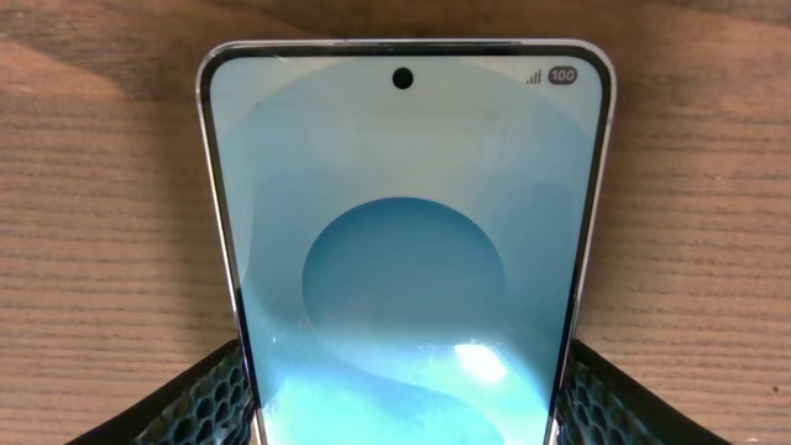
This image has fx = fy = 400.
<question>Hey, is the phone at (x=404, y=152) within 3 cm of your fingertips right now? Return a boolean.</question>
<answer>false</answer>
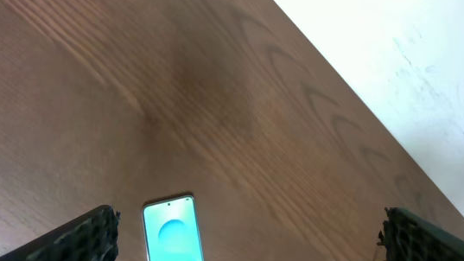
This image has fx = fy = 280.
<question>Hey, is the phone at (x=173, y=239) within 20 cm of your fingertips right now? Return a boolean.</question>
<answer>false</answer>
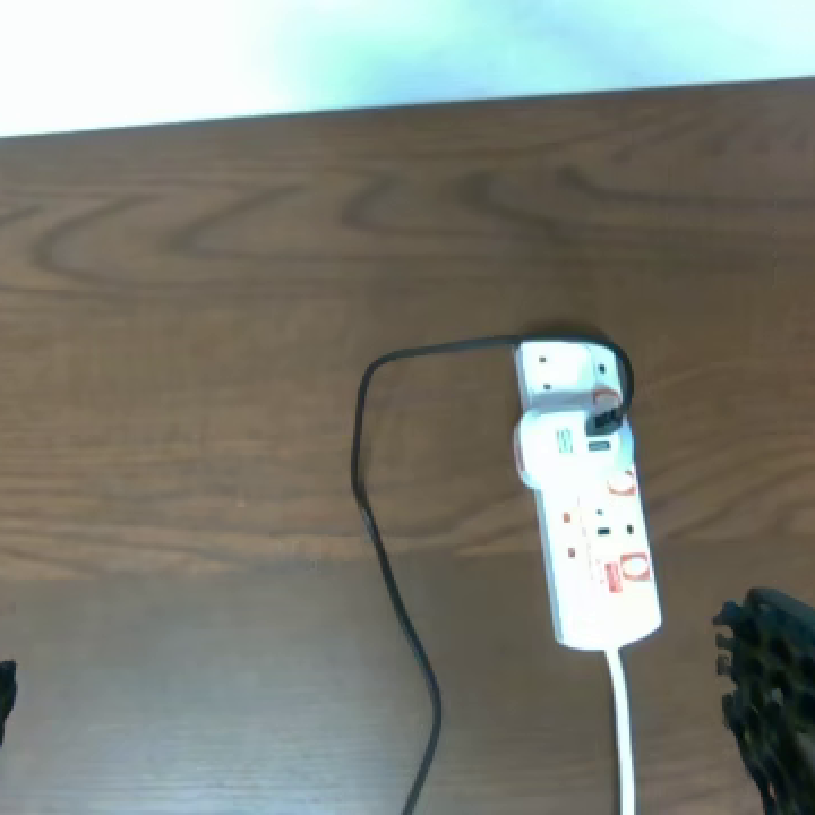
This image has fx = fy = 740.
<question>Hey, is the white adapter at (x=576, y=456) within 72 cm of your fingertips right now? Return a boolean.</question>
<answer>true</answer>
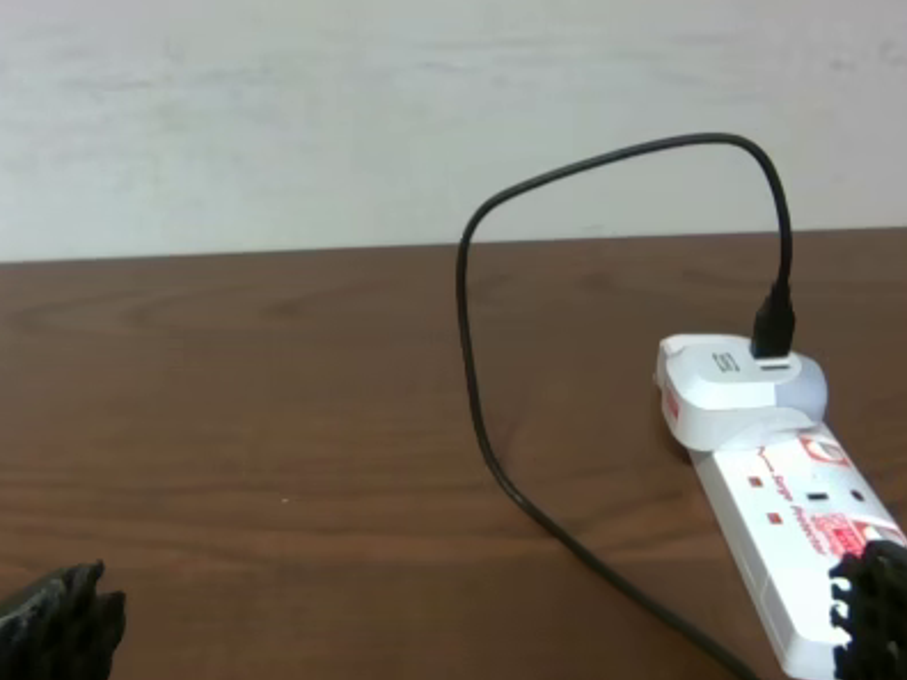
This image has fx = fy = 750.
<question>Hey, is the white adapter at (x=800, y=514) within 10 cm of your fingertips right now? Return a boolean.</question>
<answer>false</answer>
